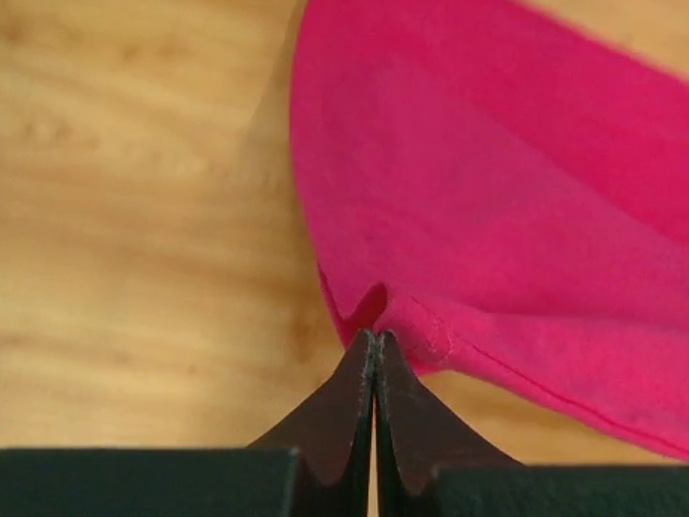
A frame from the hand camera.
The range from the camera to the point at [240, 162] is 382 mm.
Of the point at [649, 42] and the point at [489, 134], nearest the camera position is the point at [489, 134].
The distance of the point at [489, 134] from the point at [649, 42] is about 215 mm.
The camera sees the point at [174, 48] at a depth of 390 mm.
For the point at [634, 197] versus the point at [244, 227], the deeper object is the point at [634, 197].
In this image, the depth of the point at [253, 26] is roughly 411 mm.
